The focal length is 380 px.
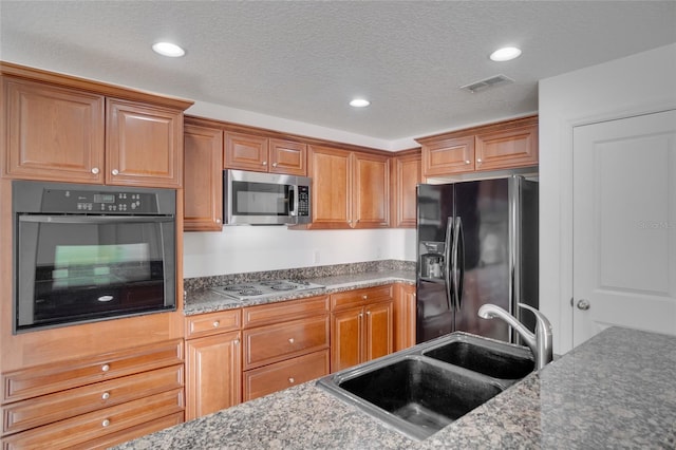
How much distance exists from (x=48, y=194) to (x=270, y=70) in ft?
4.65

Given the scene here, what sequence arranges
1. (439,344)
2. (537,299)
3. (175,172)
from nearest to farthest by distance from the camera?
(439,344) < (175,172) < (537,299)

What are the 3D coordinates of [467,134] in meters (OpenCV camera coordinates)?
(1.15, -0.80, 3.40)

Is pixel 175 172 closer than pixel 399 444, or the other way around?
pixel 399 444

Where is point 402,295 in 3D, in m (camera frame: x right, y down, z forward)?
(0.63, 0.69, 3.75)

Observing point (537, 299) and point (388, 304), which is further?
point (388, 304)

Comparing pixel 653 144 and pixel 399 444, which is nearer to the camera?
pixel 399 444

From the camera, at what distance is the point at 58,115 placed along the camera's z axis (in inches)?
81.4

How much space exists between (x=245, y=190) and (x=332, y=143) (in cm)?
103

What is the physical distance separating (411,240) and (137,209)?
2879 mm

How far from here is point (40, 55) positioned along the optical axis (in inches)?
85.4

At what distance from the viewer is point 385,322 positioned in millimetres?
3697

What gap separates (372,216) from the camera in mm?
4000

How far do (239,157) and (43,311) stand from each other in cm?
161

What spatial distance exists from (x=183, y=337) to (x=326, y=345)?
1209 mm

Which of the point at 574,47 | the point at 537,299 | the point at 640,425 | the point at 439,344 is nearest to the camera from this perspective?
the point at 640,425

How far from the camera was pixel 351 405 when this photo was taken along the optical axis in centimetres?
103

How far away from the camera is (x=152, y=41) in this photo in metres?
1.98

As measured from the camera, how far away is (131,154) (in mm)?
2289

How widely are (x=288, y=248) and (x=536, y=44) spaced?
256cm

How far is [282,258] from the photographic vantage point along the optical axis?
3.65m

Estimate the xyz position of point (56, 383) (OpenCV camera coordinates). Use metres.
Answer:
(-1.50, 0.85, 2.04)

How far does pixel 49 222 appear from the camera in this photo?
6.64 feet
